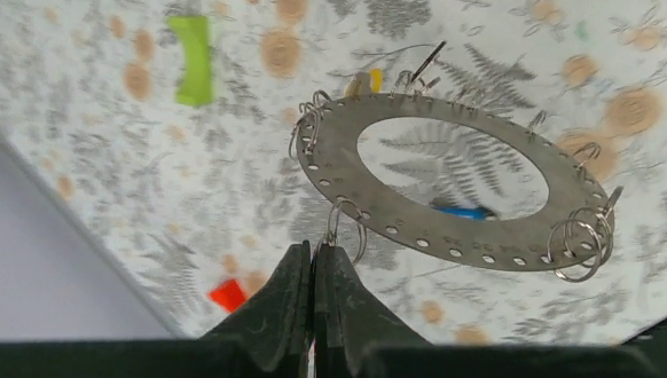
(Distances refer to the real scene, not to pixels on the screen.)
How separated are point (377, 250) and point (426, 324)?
0.077 metres

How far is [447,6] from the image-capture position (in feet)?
1.072

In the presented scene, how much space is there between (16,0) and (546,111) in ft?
1.870

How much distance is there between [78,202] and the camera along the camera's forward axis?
62.8 cm

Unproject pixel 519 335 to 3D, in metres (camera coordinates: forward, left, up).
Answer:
(0.384, -0.145, -0.114)

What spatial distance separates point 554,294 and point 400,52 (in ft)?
0.684

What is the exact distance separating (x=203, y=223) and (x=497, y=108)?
0.325 meters

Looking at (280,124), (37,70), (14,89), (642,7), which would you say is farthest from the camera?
(14,89)

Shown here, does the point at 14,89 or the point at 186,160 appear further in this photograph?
the point at 14,89

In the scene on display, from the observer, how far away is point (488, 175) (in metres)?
0.353

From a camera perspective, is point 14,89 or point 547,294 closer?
point 547,294

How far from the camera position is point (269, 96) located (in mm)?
422

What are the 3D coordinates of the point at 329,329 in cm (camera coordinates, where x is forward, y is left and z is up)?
(8.1, 0.1, -2.3)

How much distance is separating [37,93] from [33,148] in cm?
8.4

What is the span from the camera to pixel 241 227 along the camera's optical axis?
0.495m

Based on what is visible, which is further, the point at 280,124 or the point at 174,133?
the point at 174,133

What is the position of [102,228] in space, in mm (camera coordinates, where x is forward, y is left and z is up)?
(621, 294, -50)

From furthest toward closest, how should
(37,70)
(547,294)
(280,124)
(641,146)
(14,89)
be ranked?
1. (14,89)
2. (37,70)
3. (280,124)
4. (547,294)
5. (641,146)

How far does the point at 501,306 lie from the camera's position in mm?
383

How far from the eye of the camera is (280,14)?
1.282 ft

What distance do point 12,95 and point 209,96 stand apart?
1.128 ft

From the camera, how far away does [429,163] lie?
1.221 ft

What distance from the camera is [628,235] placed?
32.1cm
